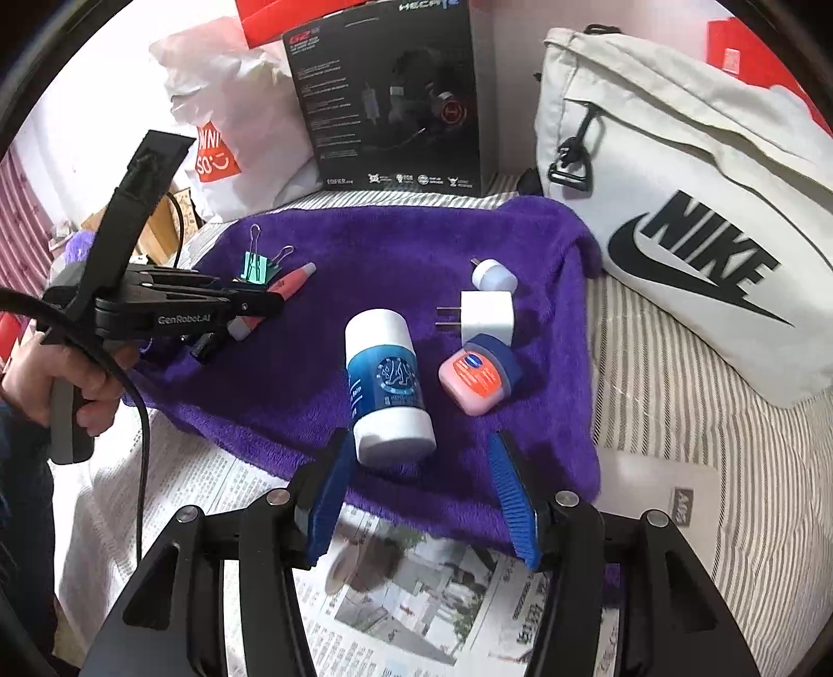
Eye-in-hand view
3D dist the newspaper at (406, 602) to the small bottle at (481, 374) ... 5 in
farther from viewpoint the purple towel at (403, 259) vs the small bottle at (481, 374) ... the purple towel
the newspaper depth from viewpoint ... 4 in
